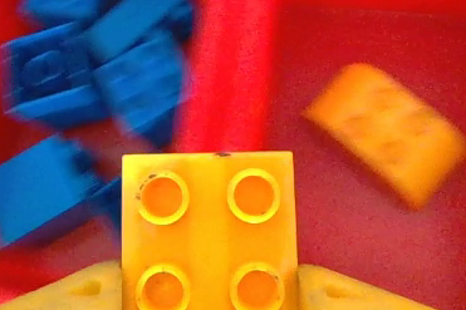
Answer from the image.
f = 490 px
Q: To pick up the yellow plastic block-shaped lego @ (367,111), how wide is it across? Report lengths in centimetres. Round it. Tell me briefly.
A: About 3 cm.
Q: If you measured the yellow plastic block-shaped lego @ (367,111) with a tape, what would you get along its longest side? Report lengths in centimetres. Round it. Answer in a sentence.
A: I'd put the yellow plastic block-shaped lego @ (367,111) at 6 cm.
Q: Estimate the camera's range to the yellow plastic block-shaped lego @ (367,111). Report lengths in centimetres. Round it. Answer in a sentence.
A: It's about 20 cm away.
